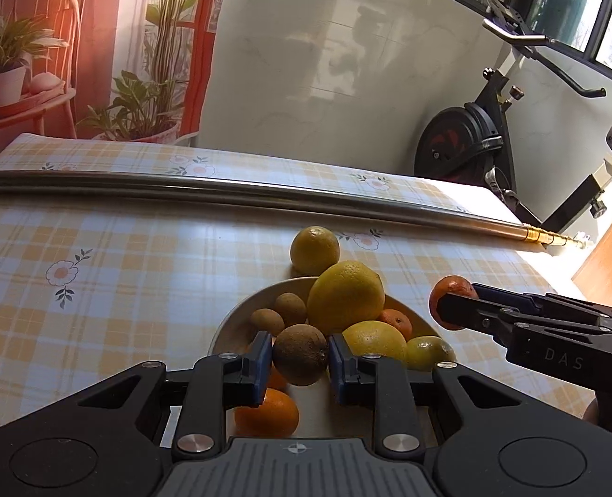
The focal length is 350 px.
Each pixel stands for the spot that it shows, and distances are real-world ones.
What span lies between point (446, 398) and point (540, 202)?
1422 millimetres

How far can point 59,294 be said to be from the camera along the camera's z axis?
0.234 m

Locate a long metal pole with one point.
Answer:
[211,192]

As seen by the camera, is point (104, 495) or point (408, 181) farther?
point (408, 181)

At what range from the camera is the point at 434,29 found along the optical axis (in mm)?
1246

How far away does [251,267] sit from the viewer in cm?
32.2

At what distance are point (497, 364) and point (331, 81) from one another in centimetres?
135.0

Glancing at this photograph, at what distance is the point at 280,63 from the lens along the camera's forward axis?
1265mm

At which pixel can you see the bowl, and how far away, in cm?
(234, 320), 24.0 cm

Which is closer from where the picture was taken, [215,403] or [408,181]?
[215,403]

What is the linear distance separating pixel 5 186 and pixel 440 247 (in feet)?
1.800

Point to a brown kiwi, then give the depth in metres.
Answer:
[299, 354], 0.140 metres

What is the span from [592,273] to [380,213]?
0.446 m

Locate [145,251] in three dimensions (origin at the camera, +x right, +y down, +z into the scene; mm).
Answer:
(-148, 2, 300)

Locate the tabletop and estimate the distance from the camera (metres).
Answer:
[94,278], 0.259 metres

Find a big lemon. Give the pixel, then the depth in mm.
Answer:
(346,297), 250 mm

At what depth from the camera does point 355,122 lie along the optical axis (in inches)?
59.79

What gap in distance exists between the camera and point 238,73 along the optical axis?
1.254 m

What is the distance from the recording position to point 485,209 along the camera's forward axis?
0.593m

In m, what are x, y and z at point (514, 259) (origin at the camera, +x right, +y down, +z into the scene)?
(0.322, 0.015, 0.472)

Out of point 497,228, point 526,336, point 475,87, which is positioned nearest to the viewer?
point 526,336

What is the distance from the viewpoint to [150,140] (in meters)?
0.999
